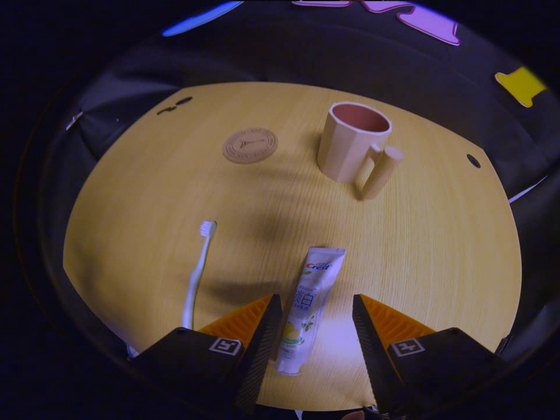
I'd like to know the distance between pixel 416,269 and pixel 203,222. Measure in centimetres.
27.4 cm

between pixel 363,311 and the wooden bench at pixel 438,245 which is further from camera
the wooden bench at pixel 438,245

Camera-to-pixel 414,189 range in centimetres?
23.9 cm

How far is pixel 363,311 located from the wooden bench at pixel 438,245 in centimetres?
19.2 cm

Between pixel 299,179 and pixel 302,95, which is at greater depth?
pixel 302,95

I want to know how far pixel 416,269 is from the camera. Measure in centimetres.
17.8 cm

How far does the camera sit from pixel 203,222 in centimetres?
22.0 cm

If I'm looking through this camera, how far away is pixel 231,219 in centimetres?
22.6 cm

